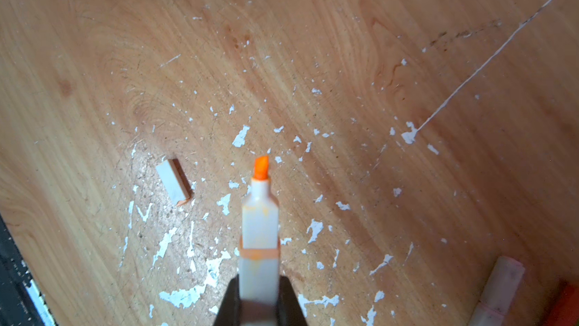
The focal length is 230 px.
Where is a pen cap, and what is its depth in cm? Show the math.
Location: (507, 274)
Edges: (491, 309), (513, 259)
Apparent size = sqrt((513 - 491)^2 + (309 - 259)^2) = 55 px
Actual size ≈ 3.9 cm
Distance = focal length * actual size / apparent size = 230 * 3.9 / 55 = 16.3 cm
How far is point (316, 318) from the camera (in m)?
0.19
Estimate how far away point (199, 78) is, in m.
0.21
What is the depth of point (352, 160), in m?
0.20
